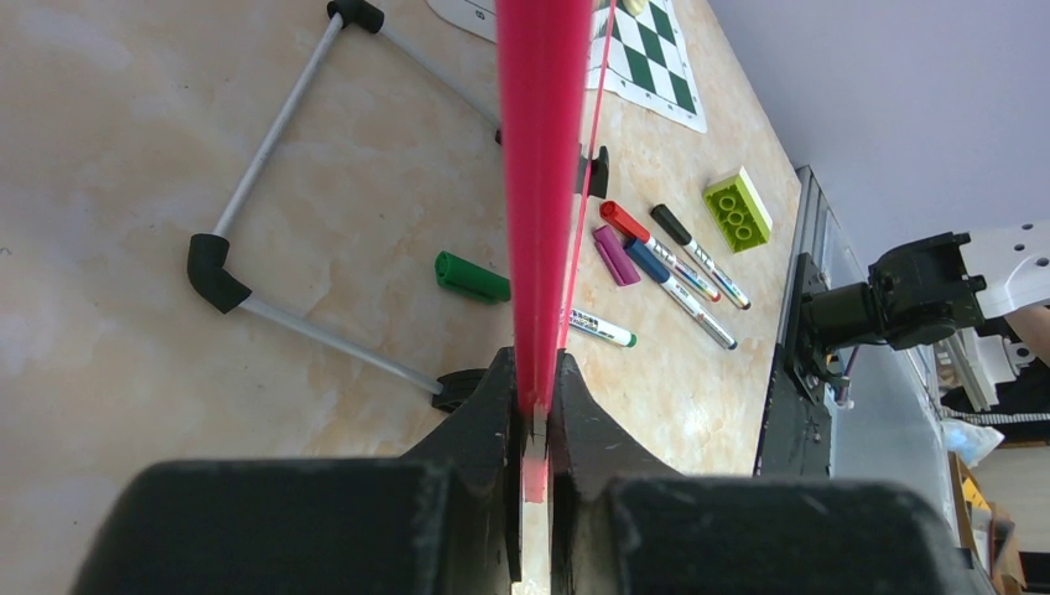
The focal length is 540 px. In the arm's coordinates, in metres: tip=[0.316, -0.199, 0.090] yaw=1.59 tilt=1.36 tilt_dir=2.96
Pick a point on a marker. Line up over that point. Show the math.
Marker: pixel (614, 213)
Spot straight below the gripper: (389, 410)
Error right in the image ≈ 0.140 m
Error up in the image ≈ 0.146 m
Image right, in the arm's axes = (cos(yaw), sin(yaw)) = (cos(1.59), sin(1.59)) = (-0.019, 1.000)
Image up, in the arm's axes = (-sin(yaw), cos(yaw)) = (-1.000, -0.019)
Move = error right × image right + error up × image up = 0.140 × (-0.019, 1.000) + 0.146 × (-1.000, -0.019) = (-0.149, 0.137) m
Target = tip + move = (0.316, -0.199) + (-0.149, 0.137) = (0.167, -0.062) m
Distance to move = √((-0.149)² + 0.137²) = 0.202 m
Lined up to begin with (within 0.02 m)? 0.202 ≥ 0.02, so no
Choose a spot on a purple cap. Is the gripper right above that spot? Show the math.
Purple cap: pixel (614, 257)
Spot straight below the gripper: (389, 410)
Error right in the image ≈ 0.141 m
Error up in the image ≈ 0.116 m
Image right, in the arm's axes = (cos(yaw), sin(yaw)) = (cos(1.59), sin(1.59)) = (-0.019, 1.000)
Image up, in the arm's axes = (-sin(yaw), cos(yaw)) = (-1.000, -0.019)
Move = error right × image right + error up × image up = 0.141 × (-0.019, 1.000) + 0.116 × (-1.000, -0.019) = (-0.119, 0.139) m
Target = tip + move = (0.316, -0.199) + (-0.119, 0.139) = (0.197, -0.060) m
Distance to move = √((-0.119)² + 0.139²) = 0.183 m
Lined up (within 0.02 m)? 0.183 ≥ 0.02, so no
